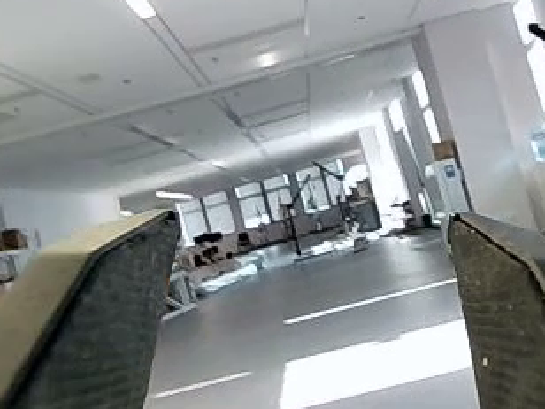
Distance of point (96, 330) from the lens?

7.4 centimetres

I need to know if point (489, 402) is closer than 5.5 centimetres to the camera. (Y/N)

N

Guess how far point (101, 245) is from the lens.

7.6 centimetres

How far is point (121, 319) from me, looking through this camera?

8.1 centimetres

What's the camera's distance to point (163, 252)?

9.7 centimetres

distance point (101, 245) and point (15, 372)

1.9 centimetres

